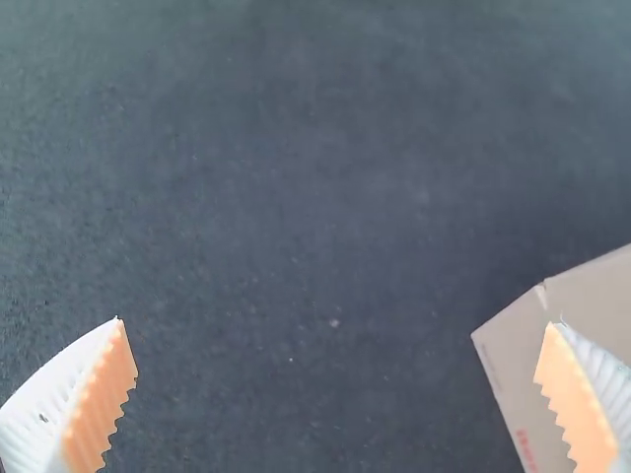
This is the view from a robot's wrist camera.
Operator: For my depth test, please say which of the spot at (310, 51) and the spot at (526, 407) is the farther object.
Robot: spot at (310, 51)
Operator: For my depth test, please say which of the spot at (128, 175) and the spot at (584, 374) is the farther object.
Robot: spot at (128, 175)
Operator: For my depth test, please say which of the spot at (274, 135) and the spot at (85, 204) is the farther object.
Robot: spot at (274, 135)
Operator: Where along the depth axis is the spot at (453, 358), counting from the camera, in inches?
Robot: 13.5
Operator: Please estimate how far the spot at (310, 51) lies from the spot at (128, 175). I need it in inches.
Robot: 7.6
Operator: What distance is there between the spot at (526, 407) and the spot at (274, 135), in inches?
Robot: 10.2
